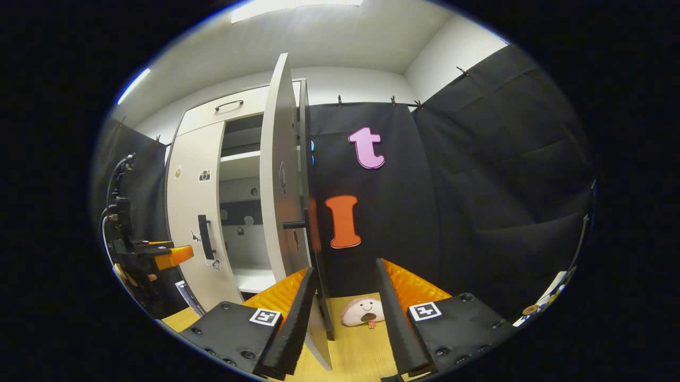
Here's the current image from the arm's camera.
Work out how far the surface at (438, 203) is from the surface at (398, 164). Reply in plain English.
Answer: Around 9.0 in, point to point.
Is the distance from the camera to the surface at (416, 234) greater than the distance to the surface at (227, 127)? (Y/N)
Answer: Y
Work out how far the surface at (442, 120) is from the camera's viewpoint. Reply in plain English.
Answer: It's 19.3 in away.
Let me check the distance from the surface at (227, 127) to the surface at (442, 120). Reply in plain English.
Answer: approx 26.3 in
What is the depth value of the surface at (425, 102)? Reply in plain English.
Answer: About 21.7 in.
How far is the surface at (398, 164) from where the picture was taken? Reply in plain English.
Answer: Approximately 22.9 in.
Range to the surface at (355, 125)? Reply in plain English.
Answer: Looks like 23.5 in.
